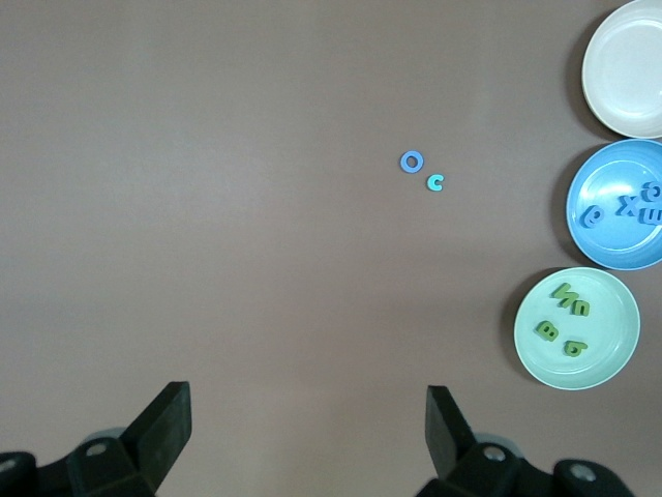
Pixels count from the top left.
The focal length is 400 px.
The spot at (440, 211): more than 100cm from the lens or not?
No.

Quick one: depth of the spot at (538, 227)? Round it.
About 63cm from the camera.

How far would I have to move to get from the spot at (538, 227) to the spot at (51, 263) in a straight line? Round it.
~77cm

